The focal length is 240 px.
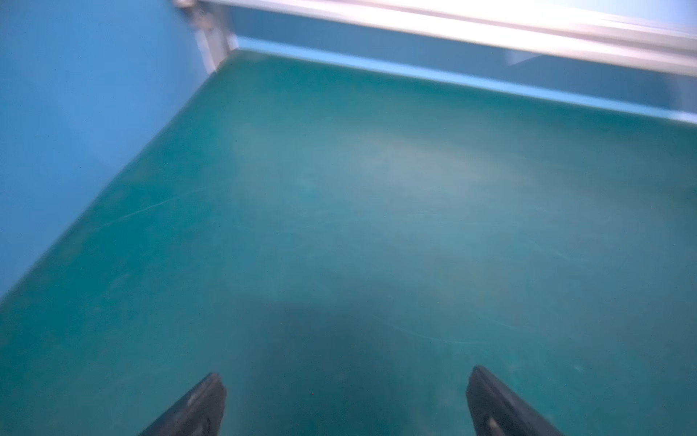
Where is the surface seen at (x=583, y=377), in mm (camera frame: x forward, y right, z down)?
(149, 148, 85)

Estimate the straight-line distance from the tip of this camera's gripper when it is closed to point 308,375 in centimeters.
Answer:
7.7

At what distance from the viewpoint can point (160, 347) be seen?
16.4 cm

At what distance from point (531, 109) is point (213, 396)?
391mm

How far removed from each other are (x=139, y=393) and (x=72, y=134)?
0.217 m

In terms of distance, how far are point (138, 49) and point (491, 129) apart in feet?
1.286

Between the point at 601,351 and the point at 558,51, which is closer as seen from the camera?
the point at 601,351

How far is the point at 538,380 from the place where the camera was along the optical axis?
0.490 ft

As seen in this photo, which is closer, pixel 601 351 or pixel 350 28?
pixel 601 351

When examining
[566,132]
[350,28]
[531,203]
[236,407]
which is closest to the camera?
[236,407]

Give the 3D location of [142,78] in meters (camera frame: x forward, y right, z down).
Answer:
(0.267, -0.222, -0.155)

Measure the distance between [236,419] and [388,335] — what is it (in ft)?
0.347

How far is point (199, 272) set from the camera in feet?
0.628

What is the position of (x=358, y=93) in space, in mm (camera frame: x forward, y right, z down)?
(310, 18, -162)

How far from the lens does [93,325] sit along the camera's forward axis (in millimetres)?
170

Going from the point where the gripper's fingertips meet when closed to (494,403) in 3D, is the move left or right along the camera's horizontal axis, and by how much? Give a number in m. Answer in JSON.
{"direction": "right", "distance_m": 0.047}

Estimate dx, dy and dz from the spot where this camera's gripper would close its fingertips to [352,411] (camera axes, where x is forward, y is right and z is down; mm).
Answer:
(52, 6, 51)

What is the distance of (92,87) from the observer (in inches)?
8.93

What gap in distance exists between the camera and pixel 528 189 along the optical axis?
227 millimetres

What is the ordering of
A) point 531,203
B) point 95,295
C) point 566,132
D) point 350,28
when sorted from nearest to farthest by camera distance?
point 95,295
point 531,203
point 566,132
point 350,28

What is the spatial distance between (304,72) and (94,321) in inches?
13.03

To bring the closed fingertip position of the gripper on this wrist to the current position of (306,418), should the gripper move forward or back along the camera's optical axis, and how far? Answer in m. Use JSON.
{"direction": "forward", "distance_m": 0.051}

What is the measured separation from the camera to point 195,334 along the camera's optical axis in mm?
170

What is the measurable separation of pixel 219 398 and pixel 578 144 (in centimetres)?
37.1

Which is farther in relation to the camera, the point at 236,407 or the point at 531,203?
the point at 531,203

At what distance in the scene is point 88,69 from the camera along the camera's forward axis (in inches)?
8.77

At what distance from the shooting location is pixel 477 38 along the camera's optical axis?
0.921 ft
